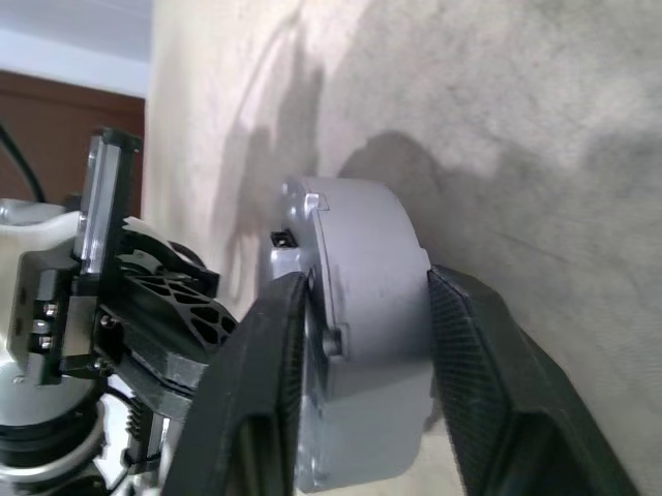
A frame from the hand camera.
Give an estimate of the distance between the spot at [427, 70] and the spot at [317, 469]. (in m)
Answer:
around 0.11 metres
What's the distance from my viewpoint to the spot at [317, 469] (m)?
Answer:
around 0.10 metres
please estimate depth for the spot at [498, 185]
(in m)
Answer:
around 0.10 metres
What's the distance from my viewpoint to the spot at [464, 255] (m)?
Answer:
around 0.11 metres
